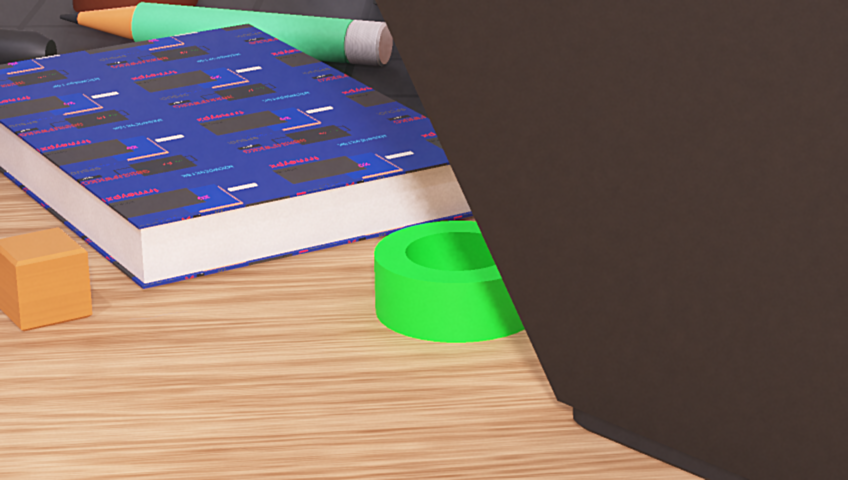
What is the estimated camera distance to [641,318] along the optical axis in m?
0.545

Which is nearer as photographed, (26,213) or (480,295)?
(480,295)

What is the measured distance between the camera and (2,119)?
797 mm

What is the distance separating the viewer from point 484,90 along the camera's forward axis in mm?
519

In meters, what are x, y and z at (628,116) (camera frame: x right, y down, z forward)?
(0.044, -0.027, 0.485)

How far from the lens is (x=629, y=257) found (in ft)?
1.731

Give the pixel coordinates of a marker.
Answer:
[284, 28]

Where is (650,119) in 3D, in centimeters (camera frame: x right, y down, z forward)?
(4.8, -2.6, 48.0)

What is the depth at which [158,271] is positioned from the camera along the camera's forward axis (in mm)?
706

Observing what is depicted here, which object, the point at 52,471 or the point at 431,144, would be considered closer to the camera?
the point at 52,471

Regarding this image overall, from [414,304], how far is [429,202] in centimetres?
9.2

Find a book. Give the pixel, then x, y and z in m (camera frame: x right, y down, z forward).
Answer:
[216,153], at (-0.070, -0.029, 0.759)

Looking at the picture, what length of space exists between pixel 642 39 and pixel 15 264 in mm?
270

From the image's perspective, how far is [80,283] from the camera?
26.78 inches

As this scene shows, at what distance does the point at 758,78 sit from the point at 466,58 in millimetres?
91

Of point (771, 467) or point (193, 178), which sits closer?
point (771, 467)

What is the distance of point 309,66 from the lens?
2.788 ft

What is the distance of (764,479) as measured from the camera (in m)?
0.560

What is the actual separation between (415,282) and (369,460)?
0.081 meters
